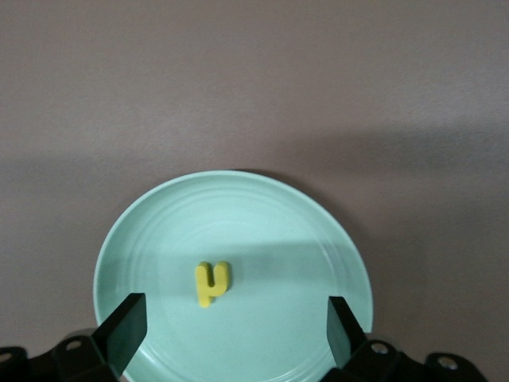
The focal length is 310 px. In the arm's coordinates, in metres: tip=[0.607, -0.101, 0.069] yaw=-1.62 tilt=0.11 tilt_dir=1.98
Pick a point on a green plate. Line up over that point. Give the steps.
Green plate: pixel (317, 231)
Where the gripper would land: (252, 264)
Error right in the picture ≈ 0.048 m
Error up in the picture ≈ 0.028 m
Picture right, in the arm's axes = (cos(yaw), sin(yaw)) = (cos(-1.62), sin(-1.62)) = (-0.049, -0.999)
Picture up, in the arm's axes = (-sin(yaw), cos(yaw)) = (0.999, -0.049)
Move = error right × picture right + error up × picture up = 0.048 × (-0.049, -0.999) + 0.028 × (0.999, -0.049) = (0.026, -0.049) m
Target = tip + move = (0.607, -0.101) + (0.026, -0.049) = (0.633, -0.150) m
Distance to move = √(0.026² + (-0.049)²) = 0.055 m
Already lined up (within 0.02 m)? 0.055 ≥ 0.02, so no
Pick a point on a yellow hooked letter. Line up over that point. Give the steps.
Yellow hooked letter: pixel (211, 283)
Where the gripper would land: (252, 264)
Error right in the picture ≈ -0.030 m
Error up in the picture ≈ -0.014 m
Picture right, in the arm's axes = (cos(yaw), sin(yaw)) = (cos(-1.62), sin(-1.62)) = (-0.049, -0.999)
Picture up, in the arm's axes = (-sin(yaw), cos(yaw)) = (0.999, -0.049)
Move = error right × picture right + error up × picture up = -0.030 × (-0.049, -0.999) + (-0.014) × (0.999, -0.049) = (-0.013, 0.031) m
Target = tip + move = (0.607, -0.101) + (-0.013, 0.031) = (0.594, -0.070) m
Distance to move = √((-0.013)² + 0.031²) = 0.034 m
Already lined up (within 0.02 m)? 0.034 ≥ 0.02, so no
